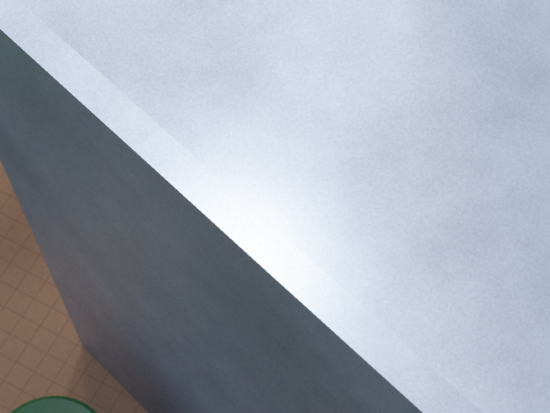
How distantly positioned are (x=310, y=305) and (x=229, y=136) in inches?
2.20

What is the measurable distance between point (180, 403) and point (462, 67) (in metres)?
0.279

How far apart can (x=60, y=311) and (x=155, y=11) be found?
1.251 ft

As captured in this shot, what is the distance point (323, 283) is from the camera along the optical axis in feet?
0.994

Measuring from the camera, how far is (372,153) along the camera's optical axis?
1.054 feet

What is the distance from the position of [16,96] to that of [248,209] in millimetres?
111

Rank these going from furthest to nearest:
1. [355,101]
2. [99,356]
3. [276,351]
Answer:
[99,356], [276,351], [355,101]

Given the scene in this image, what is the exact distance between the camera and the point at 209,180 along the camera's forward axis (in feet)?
1.039

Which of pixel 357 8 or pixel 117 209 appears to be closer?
pixel 357 8

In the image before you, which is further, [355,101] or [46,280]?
[46,280]

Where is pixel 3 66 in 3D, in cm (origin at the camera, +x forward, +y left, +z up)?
(36.7, 8.7, 4.5)

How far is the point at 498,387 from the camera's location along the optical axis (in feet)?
0.953

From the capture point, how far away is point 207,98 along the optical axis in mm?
329

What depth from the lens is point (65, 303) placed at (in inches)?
24.21

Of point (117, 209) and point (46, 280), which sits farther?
point (46, 280)

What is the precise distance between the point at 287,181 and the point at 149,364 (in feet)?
0.827

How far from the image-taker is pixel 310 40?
338 millimetres

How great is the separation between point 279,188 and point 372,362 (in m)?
0.056

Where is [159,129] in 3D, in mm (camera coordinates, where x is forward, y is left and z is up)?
(324, 33, 22)

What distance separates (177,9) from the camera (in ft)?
1.127

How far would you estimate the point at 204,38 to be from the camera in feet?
1.112

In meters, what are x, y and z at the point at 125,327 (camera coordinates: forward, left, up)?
(0.526, 0.068, -0.055)

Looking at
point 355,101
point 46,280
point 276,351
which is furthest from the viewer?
point 46,280
